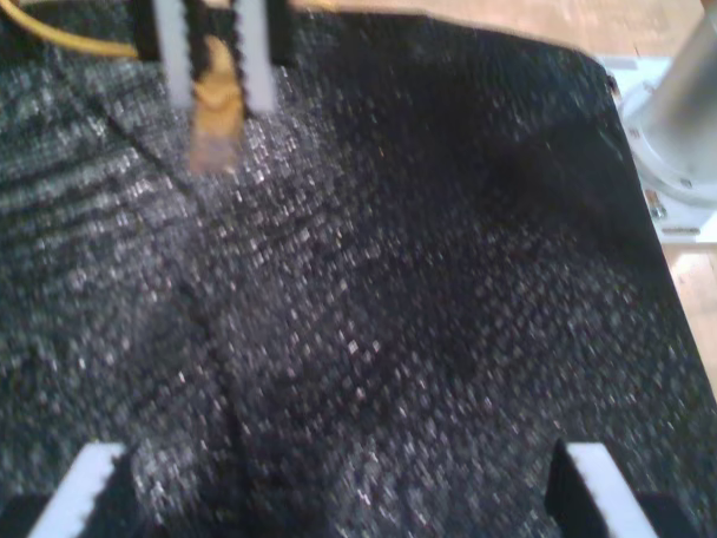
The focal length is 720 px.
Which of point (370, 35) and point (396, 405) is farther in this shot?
point (370, 35)

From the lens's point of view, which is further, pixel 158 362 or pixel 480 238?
pixel 480 238

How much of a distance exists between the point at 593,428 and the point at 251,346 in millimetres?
174

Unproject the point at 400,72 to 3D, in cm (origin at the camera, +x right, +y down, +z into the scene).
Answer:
(2.6, -12.3, 45.3)

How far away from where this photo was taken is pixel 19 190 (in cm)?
37.2

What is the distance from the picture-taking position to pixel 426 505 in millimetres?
329

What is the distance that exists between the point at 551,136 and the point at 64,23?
30.2 cm

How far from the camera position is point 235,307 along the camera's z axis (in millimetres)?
358

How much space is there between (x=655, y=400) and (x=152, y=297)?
259 millimetres

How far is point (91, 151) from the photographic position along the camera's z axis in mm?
390

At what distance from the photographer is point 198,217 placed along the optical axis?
38.0 cm

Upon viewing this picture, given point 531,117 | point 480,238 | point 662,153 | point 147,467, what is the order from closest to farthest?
point 147,467 → point 480,238 → point 531,117 → point 662,153

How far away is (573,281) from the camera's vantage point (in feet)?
1.291

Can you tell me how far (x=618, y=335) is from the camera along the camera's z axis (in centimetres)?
38.3

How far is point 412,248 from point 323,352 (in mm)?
78

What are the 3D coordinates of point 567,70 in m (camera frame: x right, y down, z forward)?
(0.139, -0.131, 0.479)

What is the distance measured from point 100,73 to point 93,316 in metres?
0.155

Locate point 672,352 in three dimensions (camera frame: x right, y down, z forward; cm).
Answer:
(16.7, 4.4, 38.5)

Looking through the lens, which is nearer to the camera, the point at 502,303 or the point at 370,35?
the point at 502,303

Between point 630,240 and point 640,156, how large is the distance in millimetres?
126

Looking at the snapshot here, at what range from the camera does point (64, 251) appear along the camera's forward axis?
35.9cm

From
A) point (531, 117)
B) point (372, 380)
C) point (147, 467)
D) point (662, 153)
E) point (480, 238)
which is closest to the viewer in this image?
point (147, 467)

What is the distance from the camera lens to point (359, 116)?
43.1 cm
